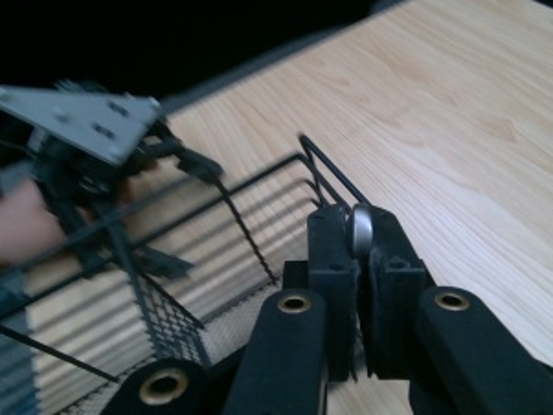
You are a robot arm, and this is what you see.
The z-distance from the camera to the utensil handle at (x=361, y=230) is 9 centimetres.
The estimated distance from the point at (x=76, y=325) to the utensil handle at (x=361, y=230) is 30 centimetres.
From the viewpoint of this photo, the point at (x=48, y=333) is 32 centimetres away.
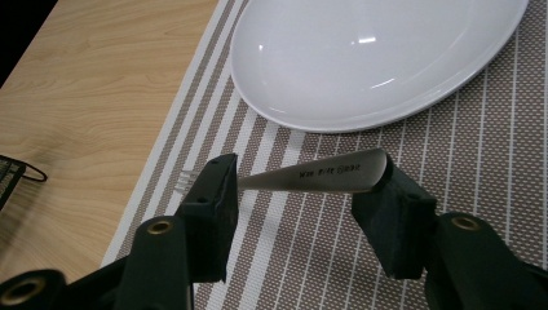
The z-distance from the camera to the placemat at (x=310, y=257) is 17 centimetres.
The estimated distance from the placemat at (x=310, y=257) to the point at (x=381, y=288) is 4 centimetres.
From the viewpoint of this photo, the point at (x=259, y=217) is 19 centimetres away.
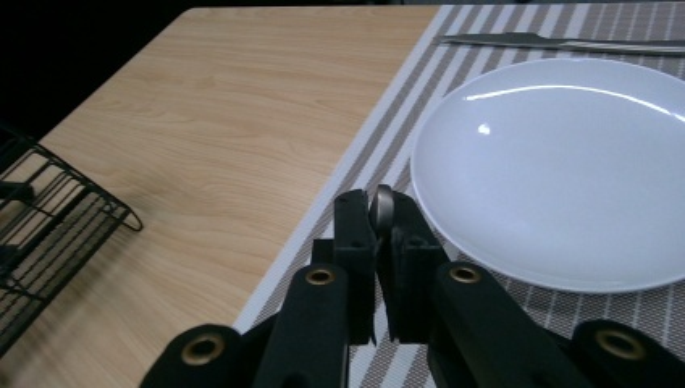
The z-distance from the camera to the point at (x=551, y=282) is 20 centimetres.
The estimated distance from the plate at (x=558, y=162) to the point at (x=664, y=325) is 12 centimetres.
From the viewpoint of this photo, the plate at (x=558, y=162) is 25 centimetres away.
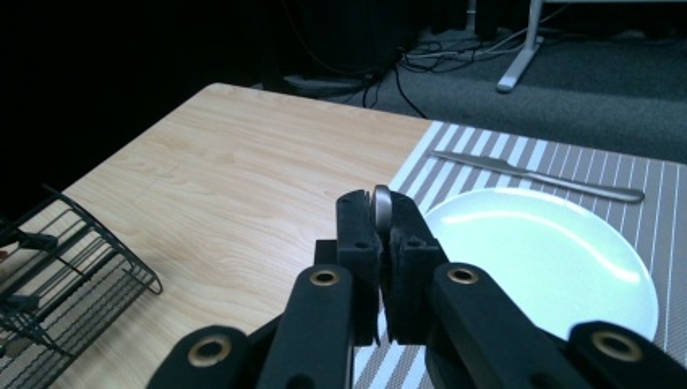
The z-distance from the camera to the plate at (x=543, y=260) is 33 centimetres.
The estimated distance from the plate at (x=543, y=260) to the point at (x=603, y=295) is 5 centimetres.
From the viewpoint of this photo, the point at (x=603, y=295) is 30 centimetres away.
